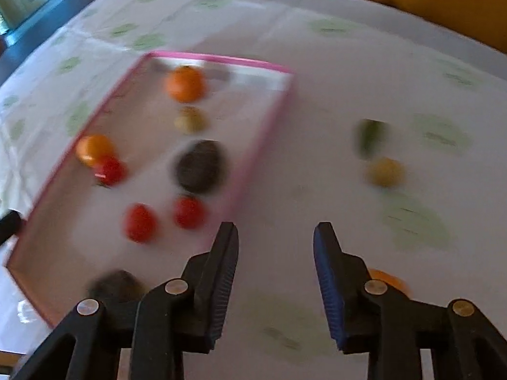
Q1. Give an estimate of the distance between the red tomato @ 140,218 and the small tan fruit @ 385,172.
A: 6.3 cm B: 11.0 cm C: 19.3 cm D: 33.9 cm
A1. C

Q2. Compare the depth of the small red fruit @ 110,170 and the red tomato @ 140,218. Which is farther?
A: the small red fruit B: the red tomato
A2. A

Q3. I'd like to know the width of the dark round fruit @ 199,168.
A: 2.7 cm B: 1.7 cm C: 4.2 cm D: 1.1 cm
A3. C

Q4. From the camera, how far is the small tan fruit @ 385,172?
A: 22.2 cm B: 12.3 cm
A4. A

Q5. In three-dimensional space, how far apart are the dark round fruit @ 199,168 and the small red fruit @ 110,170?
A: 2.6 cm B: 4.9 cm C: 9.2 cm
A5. C

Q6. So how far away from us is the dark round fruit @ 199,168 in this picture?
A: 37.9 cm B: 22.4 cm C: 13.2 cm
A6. B

